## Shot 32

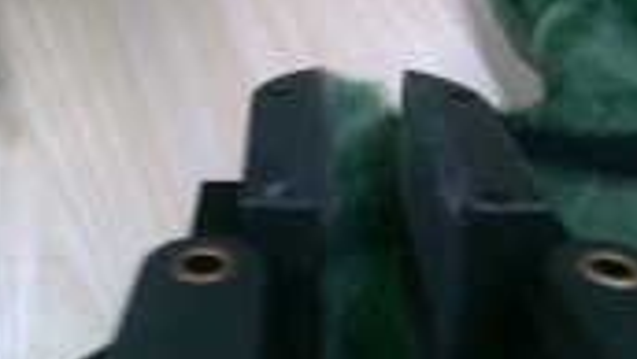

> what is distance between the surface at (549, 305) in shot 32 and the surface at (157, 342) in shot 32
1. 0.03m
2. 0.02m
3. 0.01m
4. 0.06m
1
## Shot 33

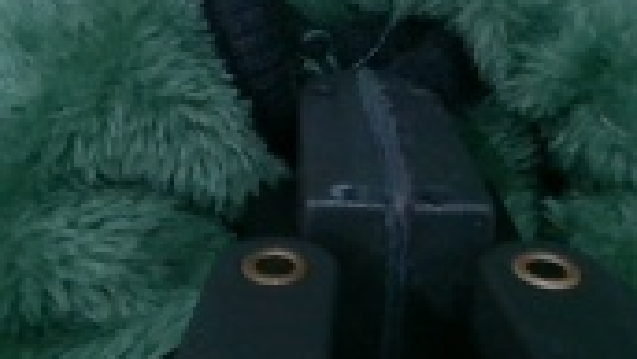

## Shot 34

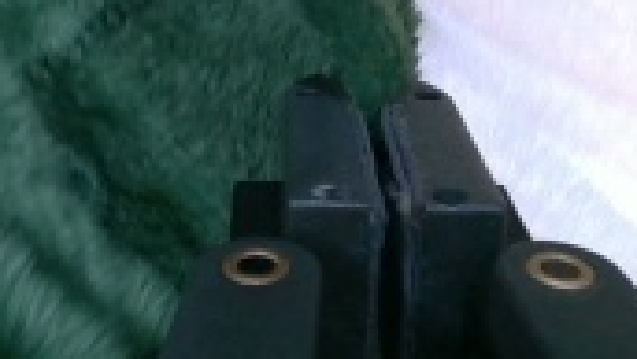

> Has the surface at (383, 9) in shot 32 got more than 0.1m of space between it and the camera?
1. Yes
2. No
1
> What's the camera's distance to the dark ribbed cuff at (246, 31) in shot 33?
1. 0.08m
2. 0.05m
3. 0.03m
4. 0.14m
1
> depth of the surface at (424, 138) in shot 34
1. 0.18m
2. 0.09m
2
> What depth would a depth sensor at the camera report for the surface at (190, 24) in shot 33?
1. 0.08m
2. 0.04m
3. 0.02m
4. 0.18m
1
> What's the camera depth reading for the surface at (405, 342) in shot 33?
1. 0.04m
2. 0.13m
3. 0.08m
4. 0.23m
3
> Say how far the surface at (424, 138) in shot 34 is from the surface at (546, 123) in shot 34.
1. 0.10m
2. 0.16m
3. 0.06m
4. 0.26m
3
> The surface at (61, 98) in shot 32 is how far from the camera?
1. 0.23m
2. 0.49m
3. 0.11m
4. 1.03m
1
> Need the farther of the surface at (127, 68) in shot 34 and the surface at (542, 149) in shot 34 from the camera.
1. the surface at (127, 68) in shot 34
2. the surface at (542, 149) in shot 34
2
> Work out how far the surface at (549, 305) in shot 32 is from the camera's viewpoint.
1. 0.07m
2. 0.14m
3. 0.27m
1
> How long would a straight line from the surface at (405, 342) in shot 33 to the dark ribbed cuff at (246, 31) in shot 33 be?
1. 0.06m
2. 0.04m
2
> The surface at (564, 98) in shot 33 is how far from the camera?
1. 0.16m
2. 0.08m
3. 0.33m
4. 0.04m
2
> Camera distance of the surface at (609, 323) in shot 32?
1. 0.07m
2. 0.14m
1
